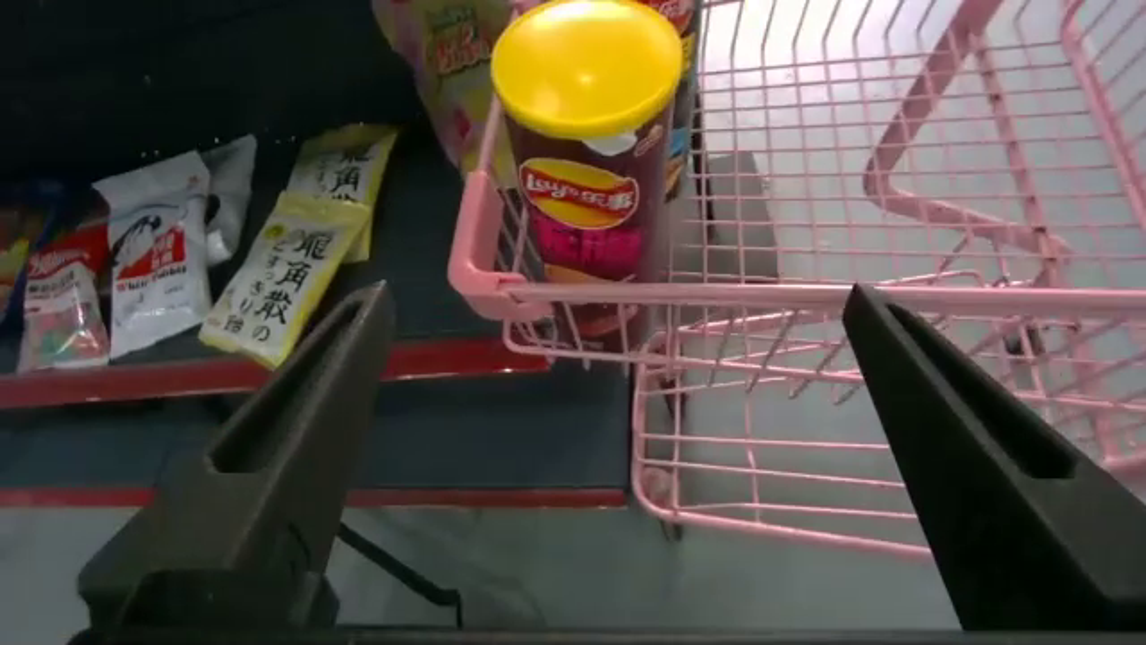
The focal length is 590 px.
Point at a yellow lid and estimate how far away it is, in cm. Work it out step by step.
Pixel: (586, 54)
Opposite edges: (493, 69), (681, 69)
Size in the image = 681 − 493 = 188 px
True size ≈ 6.6 cm
Distance = focal length × true size ÷ size in the image = 590 × 6.6 ÷ 188 = 20.7 cm
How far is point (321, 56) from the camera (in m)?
0.624
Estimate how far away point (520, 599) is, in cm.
92.0
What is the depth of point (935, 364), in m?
0.100
